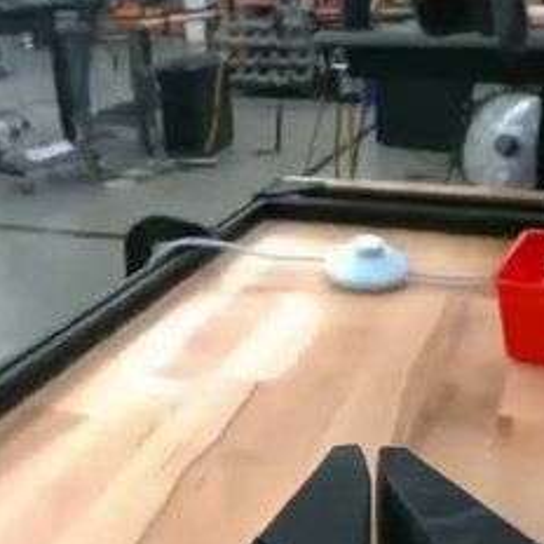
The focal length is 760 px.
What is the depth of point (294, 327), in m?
0.500
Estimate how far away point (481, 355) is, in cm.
46.1
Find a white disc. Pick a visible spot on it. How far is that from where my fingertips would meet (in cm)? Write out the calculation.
Where the fingertips would meet: pixel (372, 480), depth ≈ 11.0 cm
White disc: pixel (369, 266), depth ≈ 56.7 cm
Forward = object depth - fingertip depth = 56.7 - 11.0 = 45.7 cm
Right of the fingertips ≈ 4.0 cm
Down from the fingertips ≈ -8.0 cm
Straight-line distance = √(forward² + right² + down²) = √(45.7² + 4.0² + (-8.0)²) = 46.6 cm
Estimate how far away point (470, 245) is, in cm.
62.7
